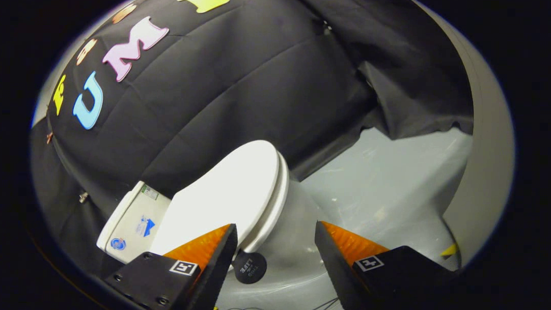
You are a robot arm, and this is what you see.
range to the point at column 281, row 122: 742 mm
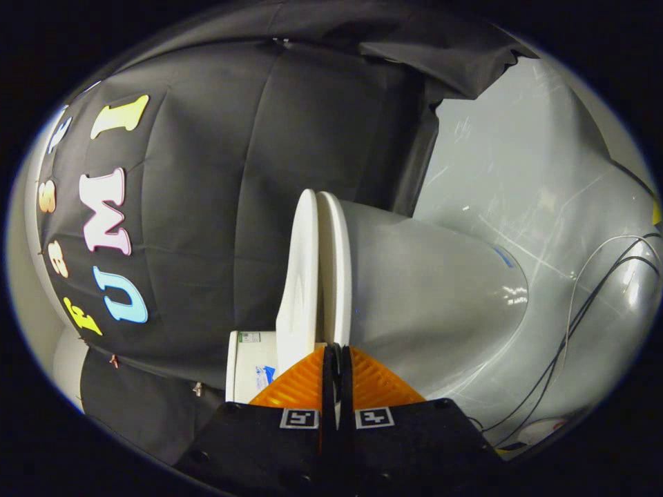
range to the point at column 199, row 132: 520 mm
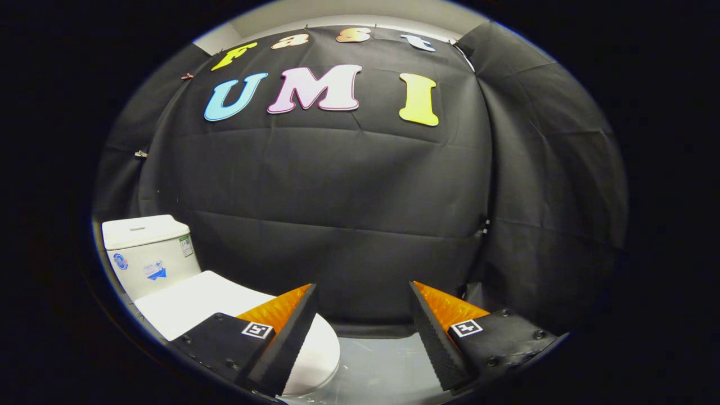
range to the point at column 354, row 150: 616 mm
